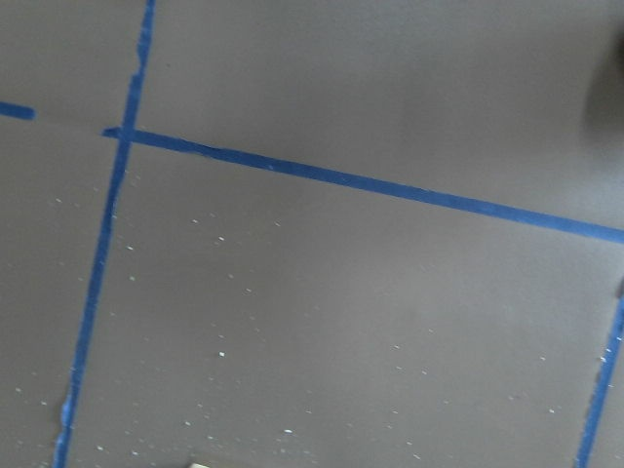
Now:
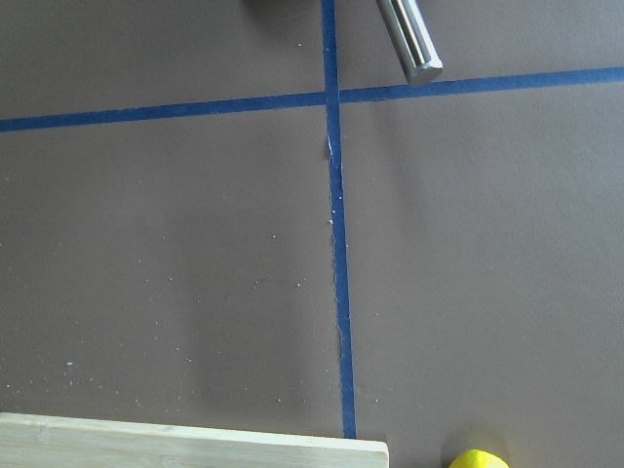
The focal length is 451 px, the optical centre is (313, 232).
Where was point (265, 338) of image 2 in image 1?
[502, 454]
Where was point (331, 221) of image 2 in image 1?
[602, 358]
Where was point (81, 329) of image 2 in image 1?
[311, 398]
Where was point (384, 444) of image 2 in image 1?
out of view
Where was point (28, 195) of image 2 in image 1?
[295, 247]
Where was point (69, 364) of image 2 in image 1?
[287, 431]
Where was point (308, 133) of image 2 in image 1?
[608, 268]
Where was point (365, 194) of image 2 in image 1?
out of view
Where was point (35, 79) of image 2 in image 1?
[340, 129]
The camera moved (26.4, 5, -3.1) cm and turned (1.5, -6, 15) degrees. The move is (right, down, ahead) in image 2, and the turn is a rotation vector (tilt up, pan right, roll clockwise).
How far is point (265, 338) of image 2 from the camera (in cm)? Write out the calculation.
Same point in image 1: (502, 454)
Lens distortion: small
Without the rotation = (502, 454) rotated by (-1.5, 6, -15) degrees = (620, 415)
Disparity in x = 620 - 265 = 355 px
Pixels from centre = 620 - 313 = 307 px
Depth = (focal length × move right - pixels from centre × move ahead) / disparity = (451 × 26.4 - 307 × (-3.1)) / 355 = (11906.4 - (-951.7)) / 355 = 12858.1 / 355 = 36.2 cm
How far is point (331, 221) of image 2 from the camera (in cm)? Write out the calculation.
Same point in image 1: (602, 358)
Lens distortion: small
Without the rotation = (602, 358) rotated by (-1.5, 6, -15) degrees = (703, 289)
Disparity in x = 703 - 331 = 372 px
Pixels from centre = 703 - 313 = 390 px
Depth = (focal length × move right - pixels from centre × move ahead) / disparity = (451 × 26.4 - 390 × (-3.1)) / 372 = (11906.4 - (-1209)) / 372 = 13115.4 / 372 = 35.3 cm
